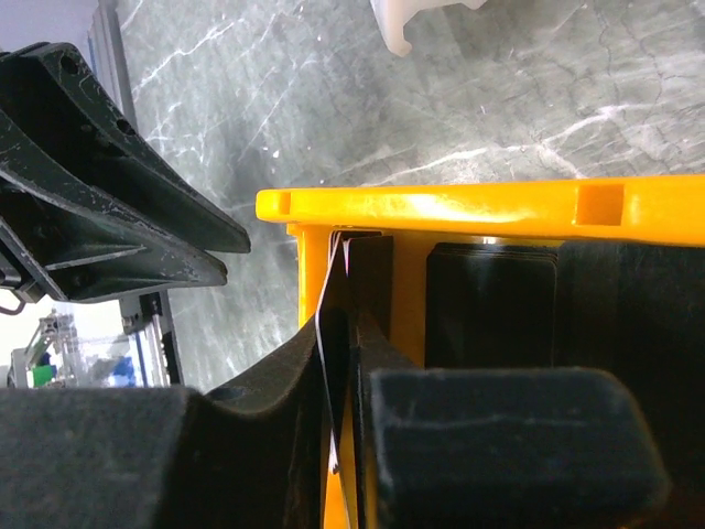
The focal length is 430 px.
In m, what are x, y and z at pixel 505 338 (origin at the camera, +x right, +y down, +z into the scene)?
(0.050, 0.027, 0.149)

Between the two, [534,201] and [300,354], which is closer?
[534,201]

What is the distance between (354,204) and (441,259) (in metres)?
0.065

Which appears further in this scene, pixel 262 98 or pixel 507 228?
pixel 262 98

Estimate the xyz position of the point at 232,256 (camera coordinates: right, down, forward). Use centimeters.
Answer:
(-9.3, -0.4, 31.7)

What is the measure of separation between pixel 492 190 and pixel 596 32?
0.100 meters

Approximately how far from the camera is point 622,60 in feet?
0.442

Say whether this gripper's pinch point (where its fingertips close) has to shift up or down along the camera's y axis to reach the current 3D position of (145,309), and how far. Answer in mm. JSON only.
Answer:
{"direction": "down", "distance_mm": 32}

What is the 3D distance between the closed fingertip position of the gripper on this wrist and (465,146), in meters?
0.083

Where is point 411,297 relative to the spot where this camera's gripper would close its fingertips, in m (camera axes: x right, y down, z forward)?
(0.023, -0.003, 0.017)

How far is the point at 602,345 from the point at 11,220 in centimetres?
22.9

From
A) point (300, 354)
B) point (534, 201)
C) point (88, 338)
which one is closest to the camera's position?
point (534, 201)

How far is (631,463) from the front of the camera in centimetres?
3.0

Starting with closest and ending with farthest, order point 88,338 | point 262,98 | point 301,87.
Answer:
point 301,87 → point 262,98 → point 88,338

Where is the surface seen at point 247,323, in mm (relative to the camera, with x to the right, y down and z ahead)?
(-80, 44, 306)

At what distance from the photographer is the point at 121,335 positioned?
0.539 m

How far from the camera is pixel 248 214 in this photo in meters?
0.299

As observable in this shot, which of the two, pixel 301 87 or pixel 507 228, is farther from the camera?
pixel 301 87

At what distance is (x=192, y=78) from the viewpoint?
1.162 feet

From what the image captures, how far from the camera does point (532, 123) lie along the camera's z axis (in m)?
0.156

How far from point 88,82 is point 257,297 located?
155 millimetres

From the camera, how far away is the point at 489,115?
16.8 cm

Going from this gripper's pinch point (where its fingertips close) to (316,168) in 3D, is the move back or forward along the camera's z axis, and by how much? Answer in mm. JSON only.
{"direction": "forward", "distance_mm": 94}

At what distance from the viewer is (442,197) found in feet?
0.292

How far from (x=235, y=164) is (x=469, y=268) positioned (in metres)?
0.212

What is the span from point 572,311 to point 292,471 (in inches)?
4.02

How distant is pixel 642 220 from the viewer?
63mm
